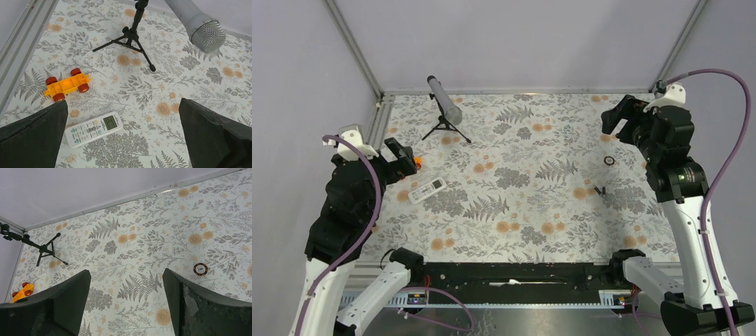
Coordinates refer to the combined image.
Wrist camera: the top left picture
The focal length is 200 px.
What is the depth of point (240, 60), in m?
0.704
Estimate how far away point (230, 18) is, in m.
0.739
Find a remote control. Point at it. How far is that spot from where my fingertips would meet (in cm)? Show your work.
Where the fingertips would meet: at (123, 103), depth ≈ 14.9 cm
Remote control: at (93, 128), depth ≈ 45.8 cm
Ahead = object depth - fingertip depth = 45.8 - 14.9 = 30.9 cm
Right of the fingertips ≈ -7.3 cm
Down from the fingertips ≈ 9.6 cm
Straight-line distance = sqrt(ahead^2 + right^2 + down^2) = sqrt(30.9^2 + (-7.3)^2 + 9.6^2) = 33.2 cm
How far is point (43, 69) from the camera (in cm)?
52.2
